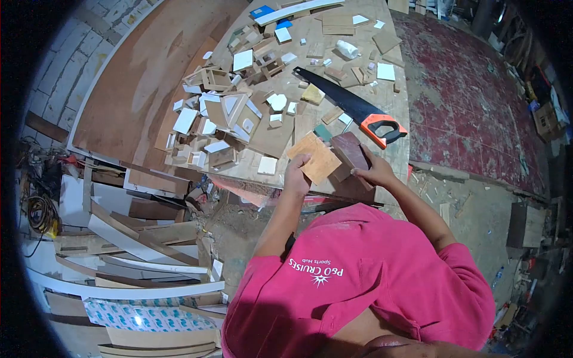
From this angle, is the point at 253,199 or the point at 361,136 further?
the point at 253,199

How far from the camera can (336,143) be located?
1.737ft

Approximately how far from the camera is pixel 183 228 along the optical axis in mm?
1417

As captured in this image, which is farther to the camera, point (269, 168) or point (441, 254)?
point (269, 168)

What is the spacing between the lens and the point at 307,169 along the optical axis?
1.358 feet

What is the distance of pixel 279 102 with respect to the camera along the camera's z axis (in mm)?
651

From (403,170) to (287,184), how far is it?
0.440 meters

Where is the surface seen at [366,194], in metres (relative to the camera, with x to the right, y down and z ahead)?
(0.236, 0.031, 0.591)

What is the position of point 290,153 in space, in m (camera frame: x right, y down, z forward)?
(-0.014, -0.073, 0.415)

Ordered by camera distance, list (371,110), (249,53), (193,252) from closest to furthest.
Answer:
(371,110)
(249,53)
(193,252)

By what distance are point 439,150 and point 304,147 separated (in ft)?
4.181

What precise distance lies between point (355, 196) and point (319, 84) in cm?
47.6

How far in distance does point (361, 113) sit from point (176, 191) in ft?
5.333

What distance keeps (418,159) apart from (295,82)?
1004 millimetres

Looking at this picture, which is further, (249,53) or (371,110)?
(249,53)

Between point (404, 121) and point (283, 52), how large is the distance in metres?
0.660

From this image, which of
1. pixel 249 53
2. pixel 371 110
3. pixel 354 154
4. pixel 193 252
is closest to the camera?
pixel 354 154

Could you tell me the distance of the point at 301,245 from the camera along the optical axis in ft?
0.981

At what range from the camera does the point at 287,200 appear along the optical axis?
40.8 cm

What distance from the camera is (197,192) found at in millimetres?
1569

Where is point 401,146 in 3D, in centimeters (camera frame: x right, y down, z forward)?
(38.5, -14.0, 58.2)

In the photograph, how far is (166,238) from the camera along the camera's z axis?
1.220 meters

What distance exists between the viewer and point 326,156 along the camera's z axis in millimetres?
408
